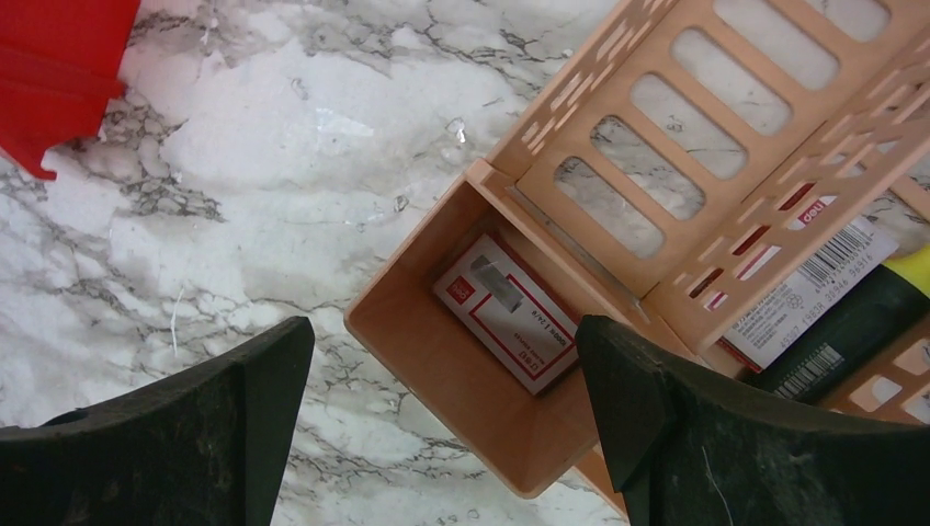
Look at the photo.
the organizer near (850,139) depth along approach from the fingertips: 0.060 m
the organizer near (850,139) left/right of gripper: right
